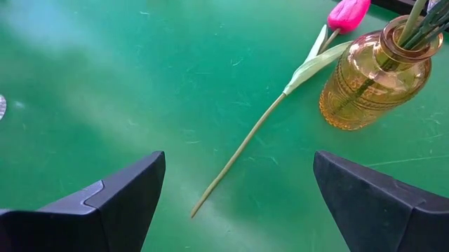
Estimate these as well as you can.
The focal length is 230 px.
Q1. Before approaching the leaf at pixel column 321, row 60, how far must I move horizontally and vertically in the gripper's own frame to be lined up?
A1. Move 9.9 centimetres right and 3.3 centimetres up.

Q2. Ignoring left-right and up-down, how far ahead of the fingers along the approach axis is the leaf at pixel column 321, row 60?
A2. About 16.9 centimetres.

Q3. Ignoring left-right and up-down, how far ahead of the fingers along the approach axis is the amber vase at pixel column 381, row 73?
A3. About 7.3 centimetres.

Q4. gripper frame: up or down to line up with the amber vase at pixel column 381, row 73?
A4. You'd move up.

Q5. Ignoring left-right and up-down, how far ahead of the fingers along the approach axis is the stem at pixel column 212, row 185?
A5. About 12.7 centimetres.

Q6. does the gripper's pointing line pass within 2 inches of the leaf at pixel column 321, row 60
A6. Nope.

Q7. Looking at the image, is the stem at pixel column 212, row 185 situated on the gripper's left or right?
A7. The answer is left.

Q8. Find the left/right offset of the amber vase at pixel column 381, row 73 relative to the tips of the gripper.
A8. My estimate is 10.5 centimetres right.

